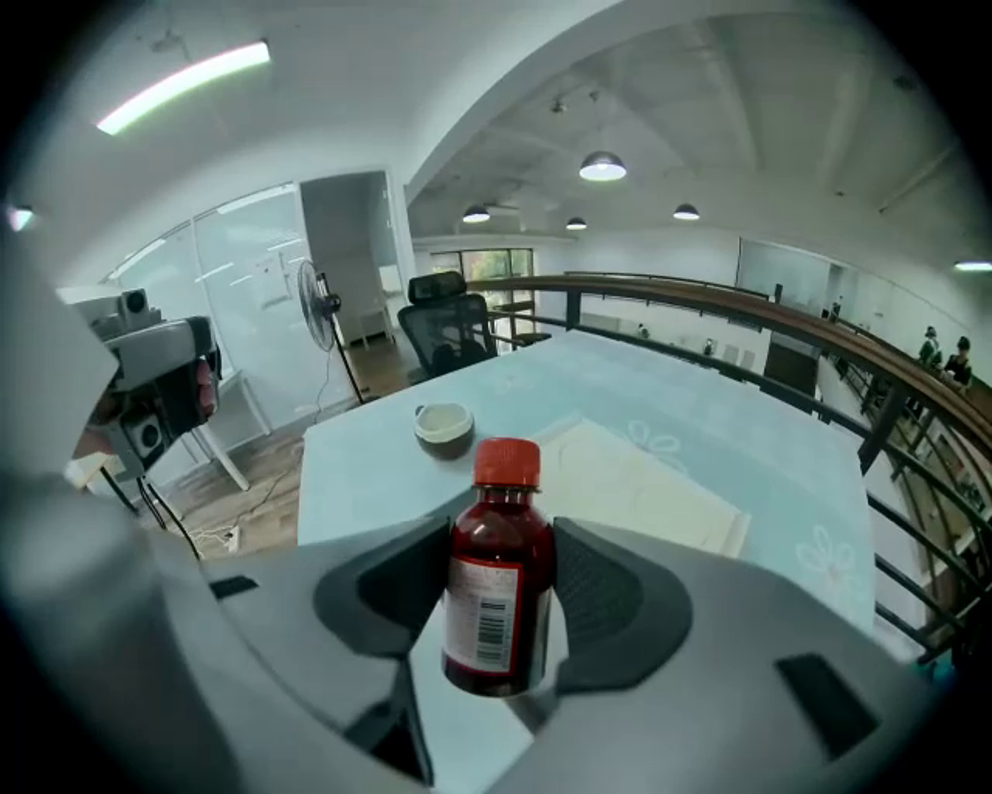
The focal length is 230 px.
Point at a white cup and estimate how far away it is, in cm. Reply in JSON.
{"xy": [444, 428], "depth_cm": 38.3}
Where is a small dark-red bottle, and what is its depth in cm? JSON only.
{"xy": [498, 597], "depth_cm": 7.7}
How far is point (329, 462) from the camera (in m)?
0.40
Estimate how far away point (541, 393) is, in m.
0.55
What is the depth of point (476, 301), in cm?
138.7
